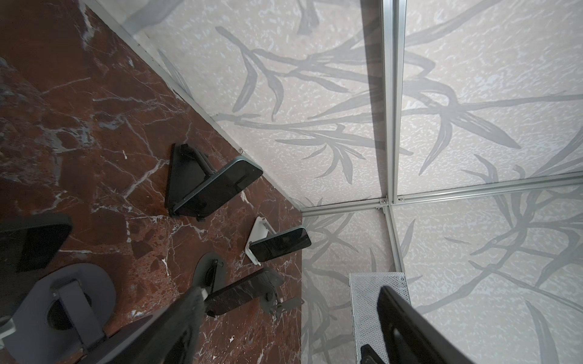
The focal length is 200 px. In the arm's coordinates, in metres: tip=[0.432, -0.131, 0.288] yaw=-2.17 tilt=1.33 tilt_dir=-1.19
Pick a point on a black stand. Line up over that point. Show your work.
Black stand: pixel (191, 167)
Going straight down, the gripper lands at: (14, 299)
Error right in the image: about 0.138 m
Error up in the image: about 0.204 m
Image right, in the arm's axes = (cos(yaw), sin(yaw)) = (cos(-2.17), sin(-2.17)) = (-0.564, -0.826)
Image up, in the arm's axes = (-sin(yaw), cos(yaw)) = (0.826, -0.564)
Move = error right * image right + error up * image up = 0.138 * (-0.564, -0.826) + 0.204 * (0.826, -0.564) = (0.091, -0.229) m
New position = tip + move = (0.432, -0.131) + (0.091, -0.229) = (0.523, -0.360) m
Distance to move = sqrt(0.091^2 + (-0.229)^2) = 0.246 m
Already lined up (within 0.02 m)? 0.246 >= 0.02, so no
